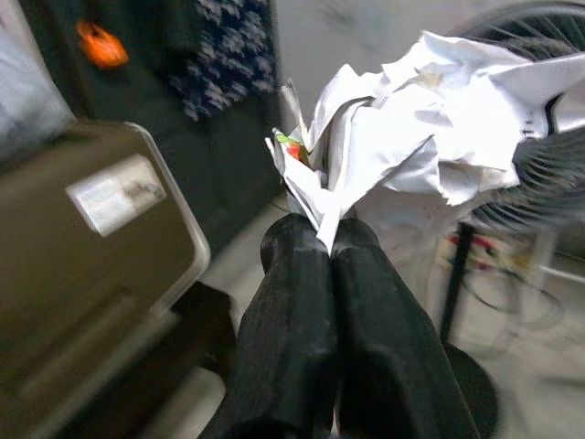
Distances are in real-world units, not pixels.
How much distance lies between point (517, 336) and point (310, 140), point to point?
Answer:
They're about 41.4 in apart.
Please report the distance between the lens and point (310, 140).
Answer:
Roughly 4.5 in from the viewpoint.
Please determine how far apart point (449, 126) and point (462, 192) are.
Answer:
Looks like 0.8 in.
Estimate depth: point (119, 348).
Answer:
Point (119, 348) sits about 15.6 in away.
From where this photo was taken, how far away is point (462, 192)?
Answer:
Roughly 4.4 in from the viewpoint.
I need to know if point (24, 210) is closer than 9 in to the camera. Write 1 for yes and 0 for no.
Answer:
0
